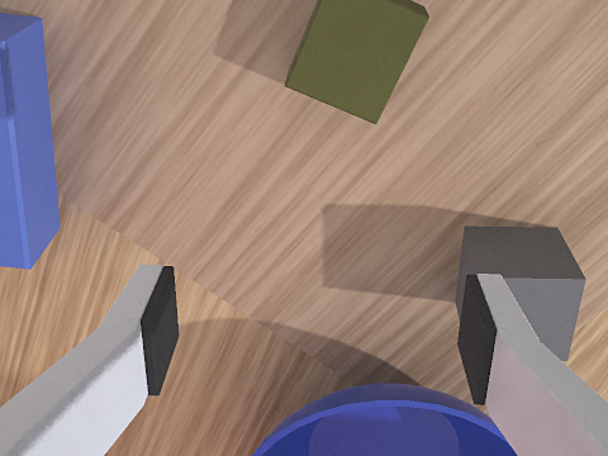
Operator: The cube at (528, 276) is how far from the camera (cm)? No need to be exact. Write numbers in words.
Robot: Twenty-three centimetres.
Operator: The spot at (155, 238) is how far from the camera (cm)? No need to be exact. Write numbers in words.
Robot: Twenty-seven centimetres.
Operator: The spot at (519, 31) is how far from the camera (cm)? No need to be exact. Write numbers in words.
Robot: Twenty-three centimetres.
Operator: The block at (356, 53) is how far from the camera (cm)? No need to be exact. Write numbers in words.
Robot: Twenty-two centimetres.
